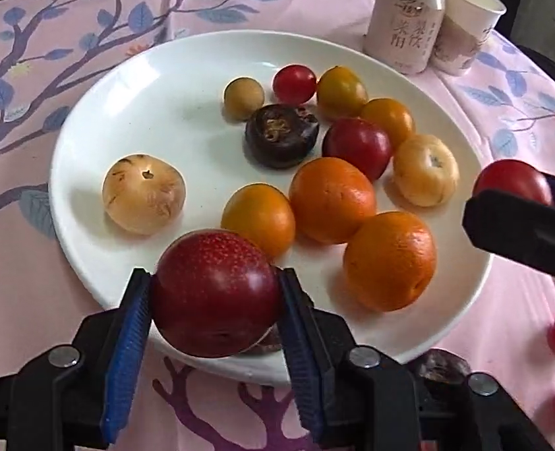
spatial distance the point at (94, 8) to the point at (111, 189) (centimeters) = 27
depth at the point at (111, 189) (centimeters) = 18
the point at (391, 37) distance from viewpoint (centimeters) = 33
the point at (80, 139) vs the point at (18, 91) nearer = point at (80, 139)
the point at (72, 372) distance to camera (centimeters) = 7
